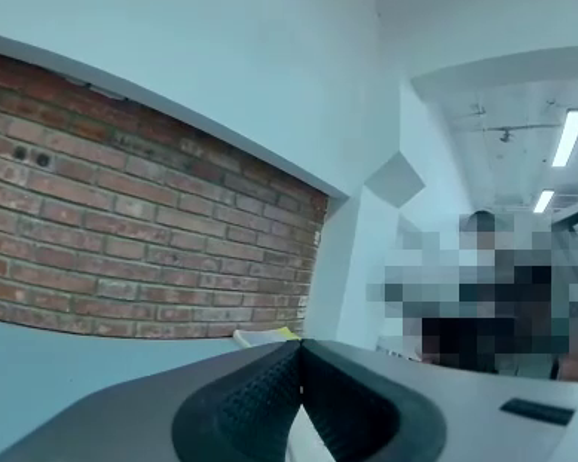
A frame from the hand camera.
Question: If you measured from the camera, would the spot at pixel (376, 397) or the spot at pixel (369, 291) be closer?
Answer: spot at pixel (376, 397)

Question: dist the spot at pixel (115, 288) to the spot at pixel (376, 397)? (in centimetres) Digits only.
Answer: 71.6

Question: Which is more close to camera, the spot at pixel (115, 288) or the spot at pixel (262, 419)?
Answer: spot at pixel (262, 419)

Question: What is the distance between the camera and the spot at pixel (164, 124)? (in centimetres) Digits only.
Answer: 60.1

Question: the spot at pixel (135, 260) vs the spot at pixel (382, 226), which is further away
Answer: spot at pixel (382, 226)

